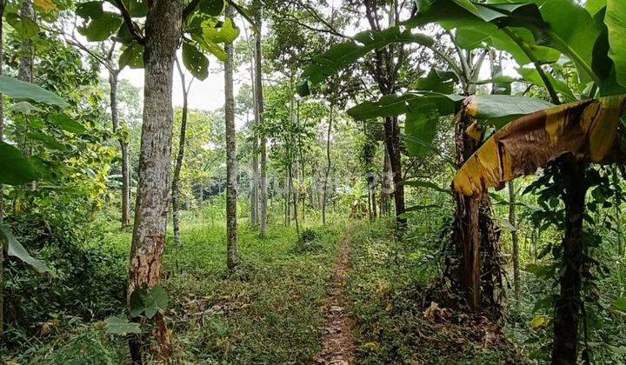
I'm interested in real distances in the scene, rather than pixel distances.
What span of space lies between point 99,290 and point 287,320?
270 centimetres

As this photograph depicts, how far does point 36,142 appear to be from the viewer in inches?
155

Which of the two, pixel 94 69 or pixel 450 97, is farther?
pixel 94 69

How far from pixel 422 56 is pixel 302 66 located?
11.2ft

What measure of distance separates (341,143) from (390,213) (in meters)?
10.6

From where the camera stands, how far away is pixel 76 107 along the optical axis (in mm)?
4883

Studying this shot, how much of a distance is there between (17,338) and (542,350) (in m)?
4.79

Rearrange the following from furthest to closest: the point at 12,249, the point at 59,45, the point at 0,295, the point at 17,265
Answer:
the point at 59,45 → the point at 17,265 → the point at 0,295 → the point at 12,249

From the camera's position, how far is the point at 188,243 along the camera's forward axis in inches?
395

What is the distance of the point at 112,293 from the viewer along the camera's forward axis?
4.91m

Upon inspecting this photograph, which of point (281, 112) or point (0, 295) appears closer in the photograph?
point (0, 295)

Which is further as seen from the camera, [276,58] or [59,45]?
[276,58]

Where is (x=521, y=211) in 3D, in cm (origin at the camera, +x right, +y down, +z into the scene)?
(443, 62, 726)

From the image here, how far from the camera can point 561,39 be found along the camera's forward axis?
6.03 feet

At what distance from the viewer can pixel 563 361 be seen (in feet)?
7.09

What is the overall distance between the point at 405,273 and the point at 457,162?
2.73m

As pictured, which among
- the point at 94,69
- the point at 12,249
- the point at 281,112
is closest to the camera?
the point at 12,249

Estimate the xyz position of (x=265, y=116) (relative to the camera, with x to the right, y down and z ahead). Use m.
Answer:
(-1.42, -1.96, 10.22)

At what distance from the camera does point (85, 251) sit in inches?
197

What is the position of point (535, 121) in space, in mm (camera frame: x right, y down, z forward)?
(1182, -326, 1817)

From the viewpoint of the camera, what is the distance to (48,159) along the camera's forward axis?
4012 millimetres

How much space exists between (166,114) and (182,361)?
6.49 feet

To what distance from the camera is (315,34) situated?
9.42m
